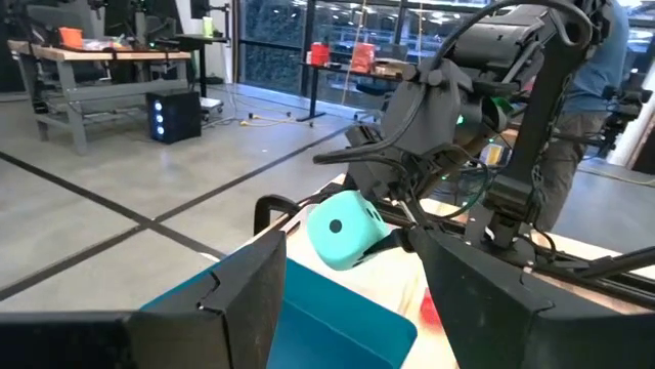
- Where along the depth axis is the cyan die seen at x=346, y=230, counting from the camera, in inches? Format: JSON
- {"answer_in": 15.8}
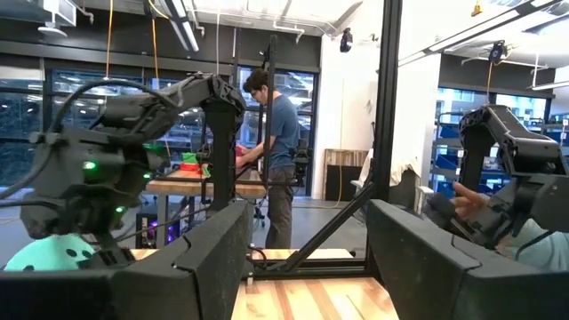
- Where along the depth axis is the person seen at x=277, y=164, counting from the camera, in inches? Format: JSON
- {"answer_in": 80.1}
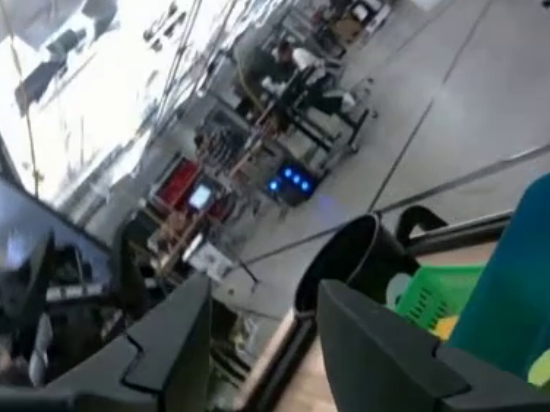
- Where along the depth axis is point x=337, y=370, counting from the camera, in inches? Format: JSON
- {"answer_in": 3.7}
